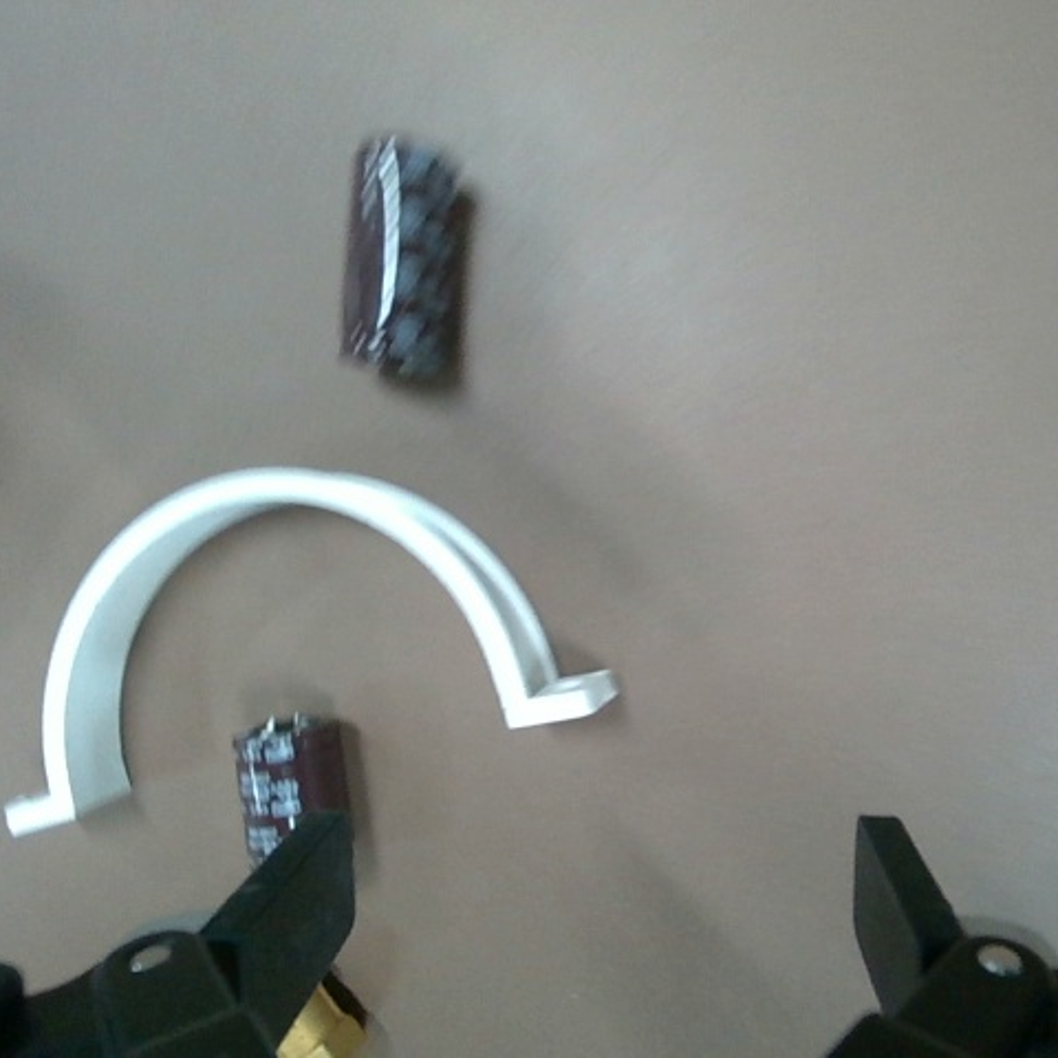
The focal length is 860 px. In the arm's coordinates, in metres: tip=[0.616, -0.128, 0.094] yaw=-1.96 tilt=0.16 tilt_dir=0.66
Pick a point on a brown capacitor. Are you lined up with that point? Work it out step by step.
Brown capacitor: pixel (289, 761)
Going straight down, the gripper lands at: (667, 738)
Gap right in the image ≈ -0.109 m
Gap up in the image ≈ -0.003 m
Image right, in the arm's axes = (cos(yaw), sin(yaw)) = (cos(-1.96), sin(-1.96)) = (-0.379, -0.925)
Image up, in the arm's axes = (-sin(yaw), cos(yaw)) = (0.925, -0.379)
Move = gap right × image right + gap up × image up = -0.109 × (-0.379, -0.925) + (-0.003) × (0.925, -0.379) = (0.039, 0.102) m
Target = tip + move = (0.616, -0.128) + (0.039, 0.102) = (0.655, -0.026) m
Length of the move = √(0.039² + 0.102²) = 0.109 m
Lined up (within 0.02 m)? 0.109 ≥ 0.02, so no
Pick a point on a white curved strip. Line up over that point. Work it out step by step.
White curved strip: pixel (84, 761)
Going straight down, the gripper lands at: (667, 738)
Gap right in the image ≈ -0.188 m
Gap up in the image ≈ -0.008 m
Image right, in the arm's axes = (cos(yaw), sin(yaw)) = (cos(-1.96), sin(-1.96)) = (-0.379, -0.925)
Image up, in the arm's axes = (-sin(yaw), cos(yaw)) = (0.925, -0.379)
Move = gap right × image right + gap up × image up = -0.188 × (-0.379, -0.925) + (-0.008) × (0.925, -0.379) = (0.064, 0.177) m
Target = tip + move = (0.616, -0.128) + (0.064, 0.177) = (0.680, 0.049) m
Length of the move = √(0.064² + 0.177²) = 0.188 m
Already lined up (within 0.02 m)? 0.188 ≥ 0.02, so no
